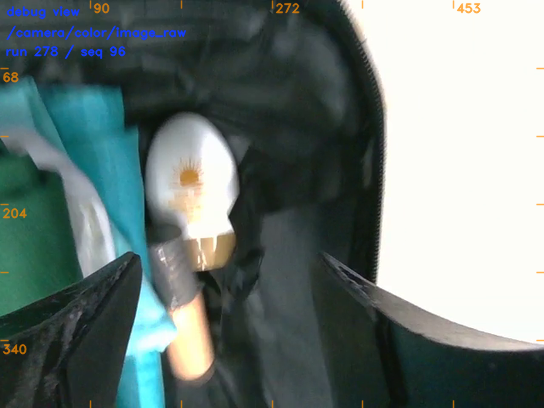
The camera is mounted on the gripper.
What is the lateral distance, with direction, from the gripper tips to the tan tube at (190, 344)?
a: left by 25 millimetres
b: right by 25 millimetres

a: left by 25 millimetres

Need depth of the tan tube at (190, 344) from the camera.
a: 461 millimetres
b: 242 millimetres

b: 242 millimetres

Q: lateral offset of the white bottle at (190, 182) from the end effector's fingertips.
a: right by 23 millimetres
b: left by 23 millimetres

b: left by 23 millimetres

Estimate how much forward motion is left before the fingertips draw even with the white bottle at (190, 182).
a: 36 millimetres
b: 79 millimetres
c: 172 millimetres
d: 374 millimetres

b: 79 millimetres

